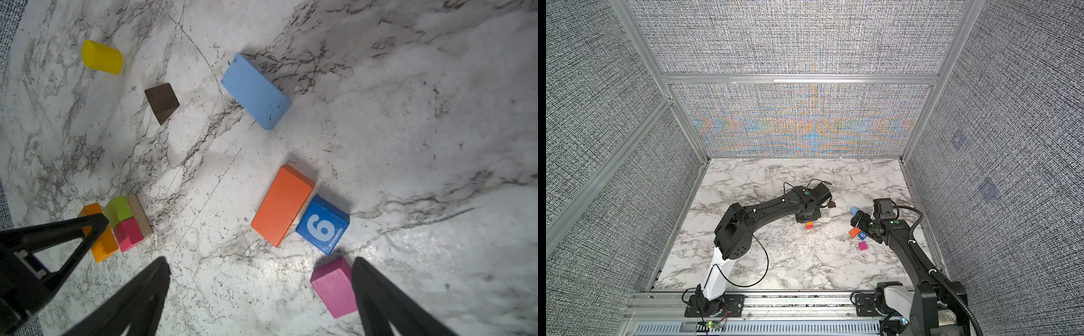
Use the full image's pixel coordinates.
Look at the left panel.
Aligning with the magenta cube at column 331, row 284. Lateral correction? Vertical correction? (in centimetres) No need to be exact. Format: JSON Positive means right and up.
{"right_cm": 5, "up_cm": -5}

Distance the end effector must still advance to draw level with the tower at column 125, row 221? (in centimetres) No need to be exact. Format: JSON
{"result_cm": 12}

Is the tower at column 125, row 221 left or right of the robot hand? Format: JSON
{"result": "left"}

